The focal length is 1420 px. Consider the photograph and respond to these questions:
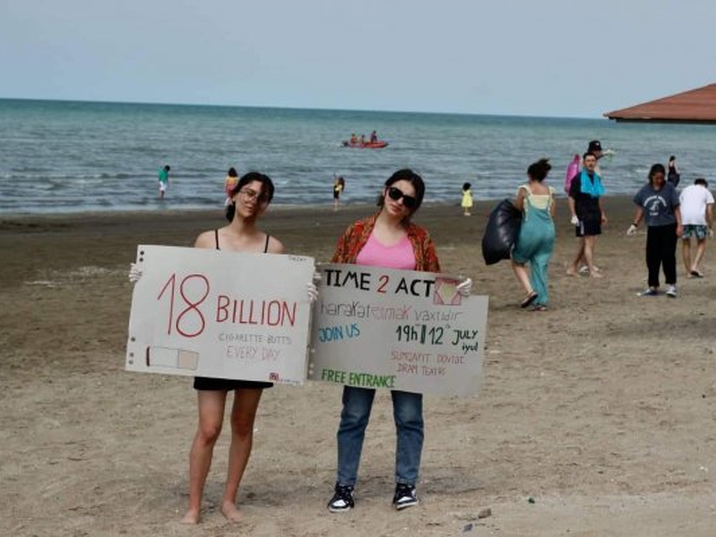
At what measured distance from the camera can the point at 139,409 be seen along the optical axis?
403 inches

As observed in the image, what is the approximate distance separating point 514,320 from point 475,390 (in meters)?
7.06

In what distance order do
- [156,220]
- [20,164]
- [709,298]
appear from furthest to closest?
[20,164]
[156,220]
[709,298]

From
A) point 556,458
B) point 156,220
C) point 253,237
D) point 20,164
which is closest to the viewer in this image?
point 253,237

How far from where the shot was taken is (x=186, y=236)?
86.6 ft

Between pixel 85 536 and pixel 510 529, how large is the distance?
7.00 ft

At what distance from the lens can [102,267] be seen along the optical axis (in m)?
19.7

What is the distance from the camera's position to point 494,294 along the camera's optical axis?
1659 cm

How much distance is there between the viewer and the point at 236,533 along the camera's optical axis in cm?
700

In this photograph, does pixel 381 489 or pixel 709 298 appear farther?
pixel 709 298

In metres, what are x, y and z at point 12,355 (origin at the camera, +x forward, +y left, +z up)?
(12.49, 3.05, -0.77)

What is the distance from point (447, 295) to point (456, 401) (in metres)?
3.16

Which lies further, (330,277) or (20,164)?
(20,164)

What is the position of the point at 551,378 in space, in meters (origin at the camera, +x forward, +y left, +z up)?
(11.08, -1.51, -0.86)

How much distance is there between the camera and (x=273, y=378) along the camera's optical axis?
7.00 m

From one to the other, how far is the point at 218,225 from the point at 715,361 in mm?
18956

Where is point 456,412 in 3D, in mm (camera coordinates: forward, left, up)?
(9920, -692, -1008)

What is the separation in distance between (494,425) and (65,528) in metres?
3.25

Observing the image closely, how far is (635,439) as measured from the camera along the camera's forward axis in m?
8.91

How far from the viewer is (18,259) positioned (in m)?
20.8

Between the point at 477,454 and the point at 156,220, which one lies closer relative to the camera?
the point at 477,454

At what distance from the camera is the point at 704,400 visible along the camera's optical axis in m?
10.1

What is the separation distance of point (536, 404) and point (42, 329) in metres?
5.89
